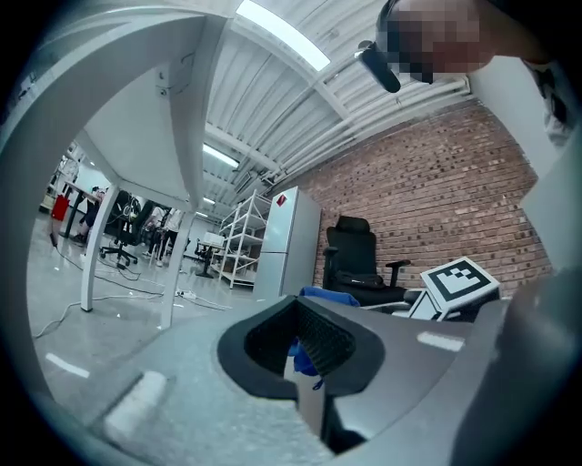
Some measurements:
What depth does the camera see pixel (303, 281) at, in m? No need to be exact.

Pixel (303, 281) sits about 1.53 metres away.

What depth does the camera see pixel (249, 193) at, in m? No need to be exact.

Pixel (249, 193) sits about 3.96 metres away.

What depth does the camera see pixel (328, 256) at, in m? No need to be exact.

Pixel (328, 256) sits about 0.93 metres away.

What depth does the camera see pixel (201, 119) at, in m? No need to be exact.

Pixel (201, 119) sits about 0.21 metres away.

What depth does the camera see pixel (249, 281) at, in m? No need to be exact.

Pixel (249, 281) sits about 2.48 metres away.

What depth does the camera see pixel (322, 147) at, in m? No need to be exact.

Pixel (322, 147) sits about 2.05 metres away.

